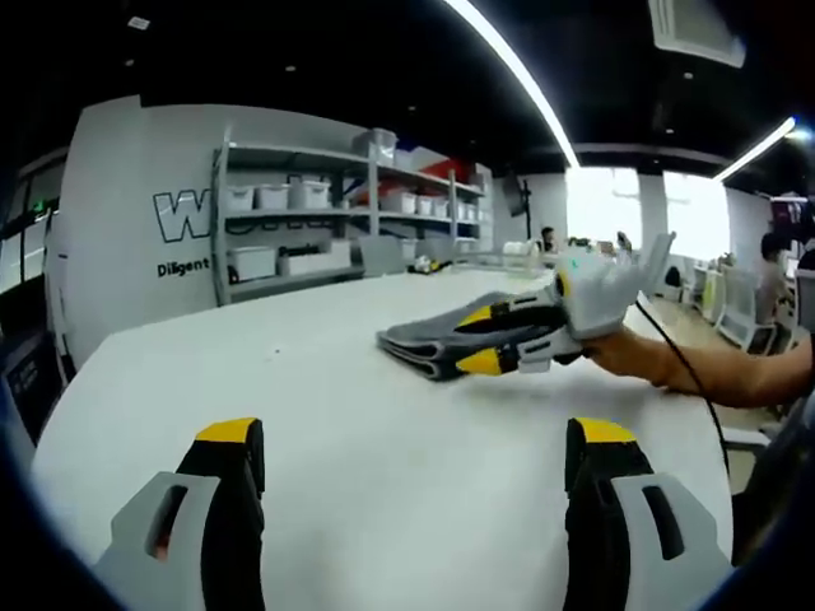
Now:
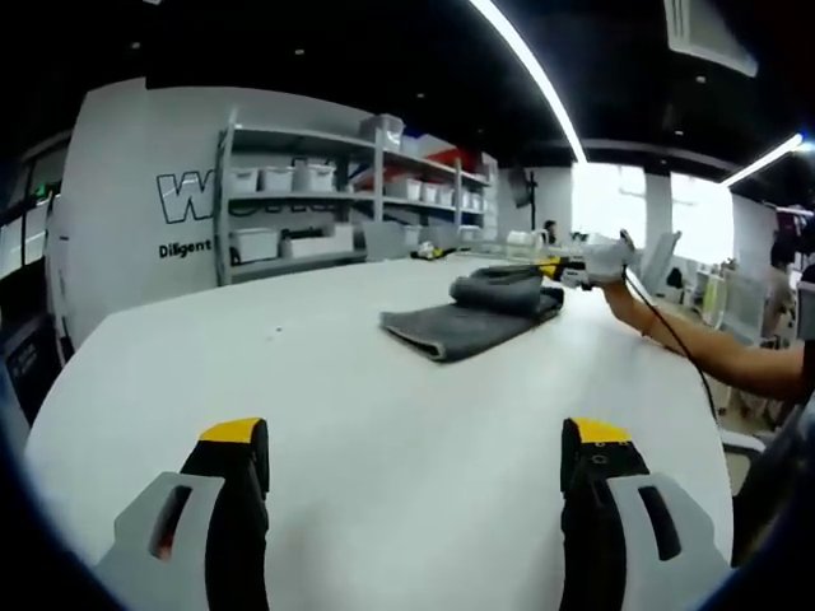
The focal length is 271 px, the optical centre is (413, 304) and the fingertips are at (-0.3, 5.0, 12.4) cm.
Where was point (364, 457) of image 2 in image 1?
[365, 476]
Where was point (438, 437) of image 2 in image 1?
[437, 455]
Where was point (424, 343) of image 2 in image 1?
[420, 362]
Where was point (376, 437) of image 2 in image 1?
[375, 456]
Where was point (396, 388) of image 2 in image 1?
[394, 408]
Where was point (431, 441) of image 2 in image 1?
[429, 459]
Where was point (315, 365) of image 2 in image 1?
[314, 387]
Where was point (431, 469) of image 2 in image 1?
[431, 485]
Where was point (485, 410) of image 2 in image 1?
[484, 427]
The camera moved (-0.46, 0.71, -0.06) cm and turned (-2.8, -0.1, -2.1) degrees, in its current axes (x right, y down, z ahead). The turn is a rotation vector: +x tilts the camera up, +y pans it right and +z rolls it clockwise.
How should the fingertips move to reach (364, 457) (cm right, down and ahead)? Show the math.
Same point in image 1: (365, 476)
Lens distortion: too large to triangulate
Estimated depth ≈ 16.7 cm
Right of the camera ≈ -3.4 cm
Down from the camera ≈ 10.8 cm
From the fingertips = (right, down, depth) − fingertips = (-3.4, 10.8, 16.7) − (-0.3, 5.0, 12.4) = (-3.1, 5.8, 4.3) cm
Is that point where the fingertips would close? no
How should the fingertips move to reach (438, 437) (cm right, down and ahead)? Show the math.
Same point in image 1: (437, 455)
Lens distortion: too large to triangulate
Estimated depth ≈ 18.9 cm
Right of the camera ≈ 1.9 cm
Down from the camera ≈ 10.2 cm
From the fingertips = (right, down, depth) − fingertips = (1.9, 10.2, 18.9) − (-0.3, 5.0, 12.4) = (2.2, 5.2, 6.5) cm
Is that point where the fingertips would close? no
